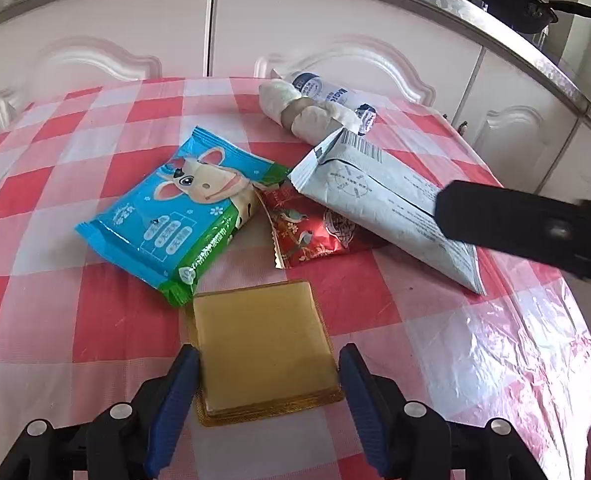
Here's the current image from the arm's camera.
Q: Find the depth of the point at [332, 362].
A: 11.2 centimetres from the camera.
Q: Need the farther of the point at [109, 68] and the point at [147, 401] from the camera.
A: It would be the point at [109, 68].
Q: i need the depth for the point at [30, 265]
A: Looks like 12.9 centimetres.
Q: Is the distance from the camera to the point at [192, 241] greater than the distance to the point at [237, 61]? True or false?
A: False.
